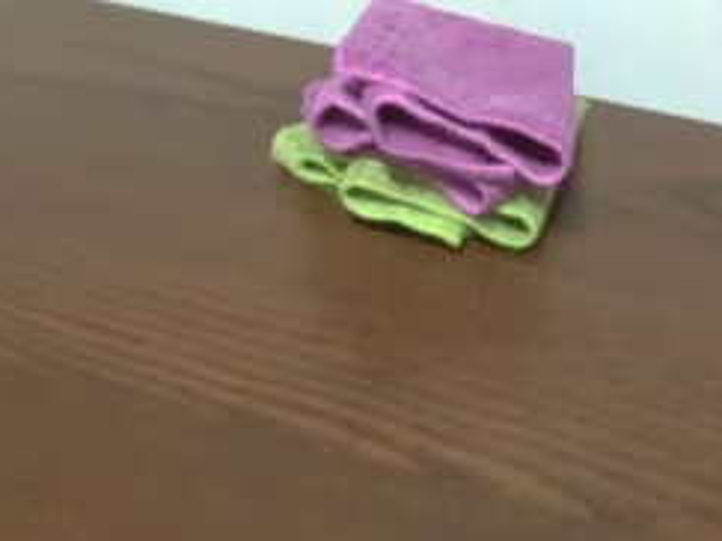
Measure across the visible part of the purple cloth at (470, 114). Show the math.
True size: about 10.8 cm
Opposite edges: (331, 78), (572, 142)
Apparent size = sqrt((572 - 331)^2 + (142 - 78)^2) = 249 px
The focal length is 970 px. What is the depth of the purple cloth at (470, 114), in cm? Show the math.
Distance = focal length * true size / apparent size = 970 * 10.8 / 249 = 42.1 cm
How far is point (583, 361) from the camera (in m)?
0.397
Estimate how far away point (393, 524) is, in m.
0.318
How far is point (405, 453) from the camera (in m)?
0.345
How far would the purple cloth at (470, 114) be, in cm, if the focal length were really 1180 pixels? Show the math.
Distance = focal length * true size / apparent size = 1180 * 10.8 / 249 = 51.2 cm
